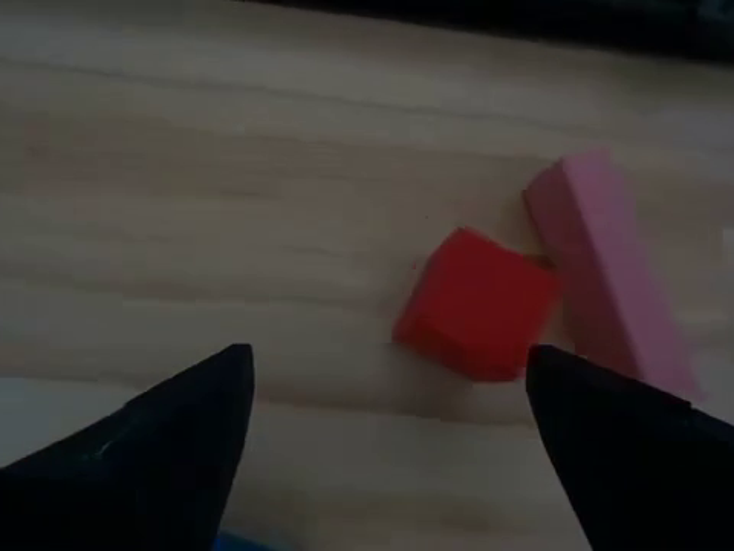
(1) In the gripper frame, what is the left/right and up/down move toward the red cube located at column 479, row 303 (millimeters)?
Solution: 23 to the right, 4 up
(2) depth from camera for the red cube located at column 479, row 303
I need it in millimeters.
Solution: 129
